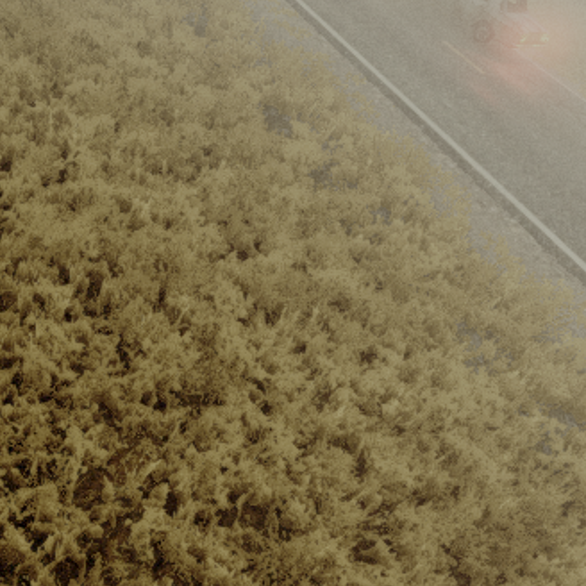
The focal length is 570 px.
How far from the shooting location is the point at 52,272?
5.57 m

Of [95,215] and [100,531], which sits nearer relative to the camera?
[100,531]

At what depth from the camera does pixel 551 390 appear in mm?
7558

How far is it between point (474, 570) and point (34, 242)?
534cm

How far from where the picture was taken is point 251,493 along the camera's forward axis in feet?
16.8

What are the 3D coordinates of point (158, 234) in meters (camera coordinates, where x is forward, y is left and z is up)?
(6.28, 1.54, 0.66)

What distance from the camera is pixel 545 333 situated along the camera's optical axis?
8775 millimetres

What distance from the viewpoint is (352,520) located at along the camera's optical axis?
196 inches

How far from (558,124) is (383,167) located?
694 centimetres

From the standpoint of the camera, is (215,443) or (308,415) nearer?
(215,443)

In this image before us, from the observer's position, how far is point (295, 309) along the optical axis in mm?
6958

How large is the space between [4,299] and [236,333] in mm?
2411

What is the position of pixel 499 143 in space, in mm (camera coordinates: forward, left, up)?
(12320, -3997, 3003)

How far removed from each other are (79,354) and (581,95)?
56.4 feet

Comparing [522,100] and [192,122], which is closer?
[192,122]

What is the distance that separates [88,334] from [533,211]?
27.6 ft

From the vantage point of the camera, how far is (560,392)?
7488 millimetres

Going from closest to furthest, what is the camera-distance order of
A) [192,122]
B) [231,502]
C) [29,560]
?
1. [29,560]
2. [231,502]
3. [192,122]

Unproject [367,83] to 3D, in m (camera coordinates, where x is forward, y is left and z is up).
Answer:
(12.44, -1.46, 4.44)

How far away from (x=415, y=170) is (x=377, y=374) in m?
4.44

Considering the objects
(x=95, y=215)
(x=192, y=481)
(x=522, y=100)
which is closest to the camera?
(x=192, y=481)

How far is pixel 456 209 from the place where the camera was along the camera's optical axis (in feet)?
33.3

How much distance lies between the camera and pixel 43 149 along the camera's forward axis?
258 inches
